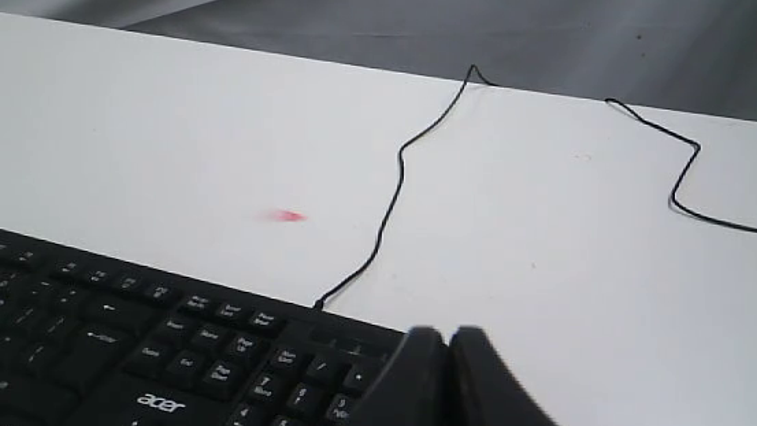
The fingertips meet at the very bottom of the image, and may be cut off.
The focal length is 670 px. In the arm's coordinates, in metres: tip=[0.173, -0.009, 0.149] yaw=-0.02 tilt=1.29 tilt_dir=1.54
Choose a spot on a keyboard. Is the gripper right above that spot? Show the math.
Keyboard: pixel (151, 385)
Spot straight below the gripper: below the picture
Gap right in the picture ≈ -0.119 m
Gap up in the picture ≈ 0.123 m
Picture right, in the arm's axes = (cos(yaw), sin(yaw)) = (cos(-0.02), sin(-0.02)) = (1.000, -0.020)
Picture up, in the arm's axes = (-sin(yaw), cos(yaw)) = (0.020, 1.000)
Move = gap right * picture right + gap up * picture up = -0.119 * (1.000, -0.020) + 0.123 * (0.020, 1.000) = (-0.117, 0.125) m
New position = tip + move = (0.173, -0.009) + (-0.117, 0.125) = (0.056, 0.116) m
Length of the move = sqrt((-0.117)^2 + 0.125^2) = 0.171 m
Lined up (within 0.02 m)? 0.171 >= 0.02, so no
